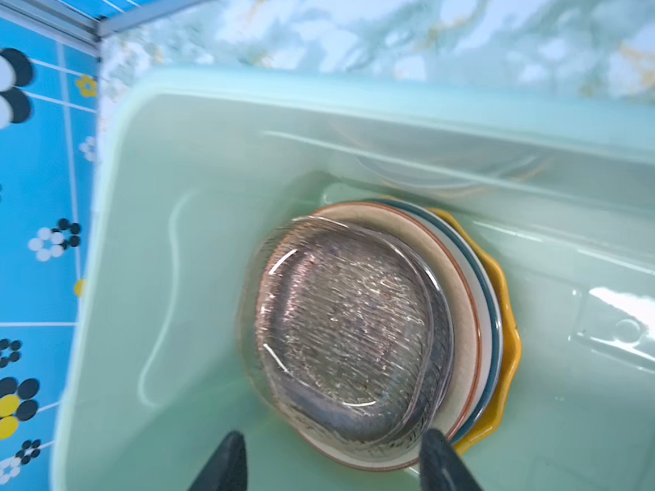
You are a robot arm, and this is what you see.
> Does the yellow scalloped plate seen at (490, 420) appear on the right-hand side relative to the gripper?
Yep.
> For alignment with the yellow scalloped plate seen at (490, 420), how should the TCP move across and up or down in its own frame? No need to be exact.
11 cm to the right and 13 cm down.
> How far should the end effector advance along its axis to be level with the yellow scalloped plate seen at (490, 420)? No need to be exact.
12 cm.
